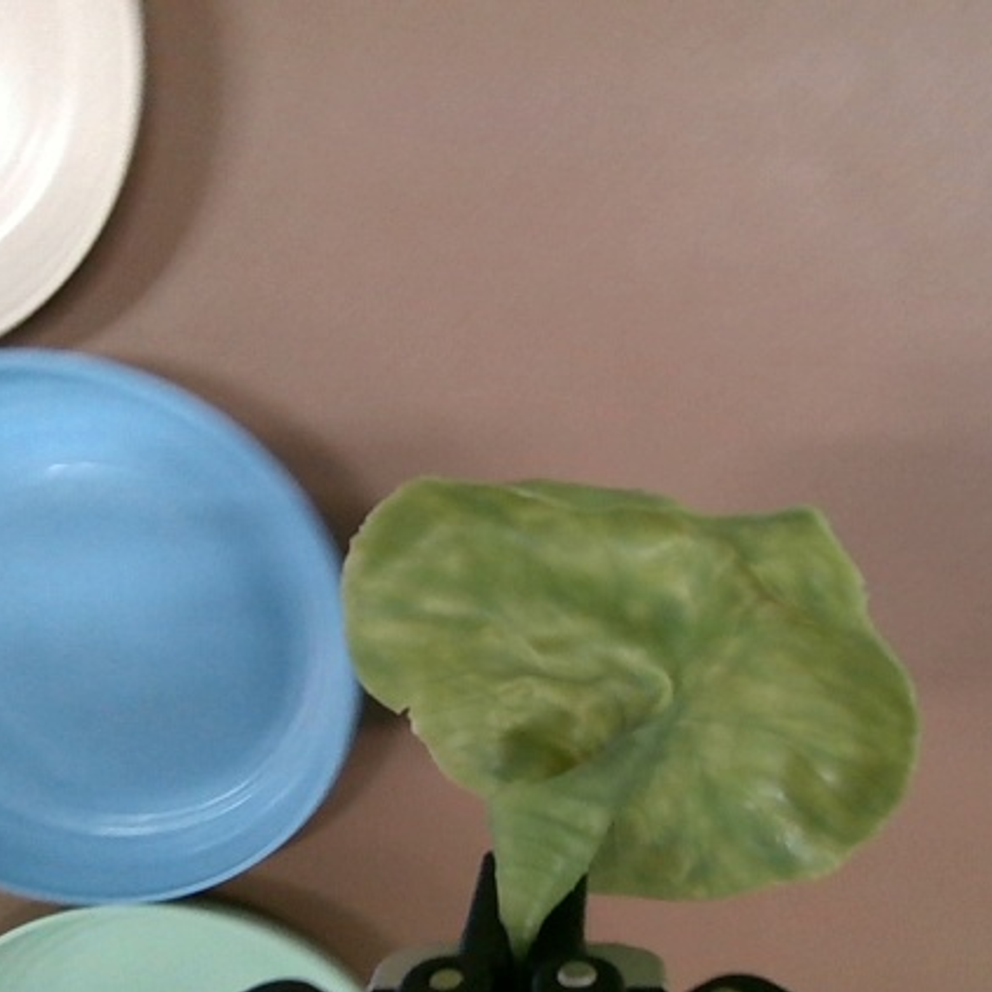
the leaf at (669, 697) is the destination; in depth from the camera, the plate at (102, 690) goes closer
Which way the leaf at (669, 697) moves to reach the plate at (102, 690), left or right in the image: left.
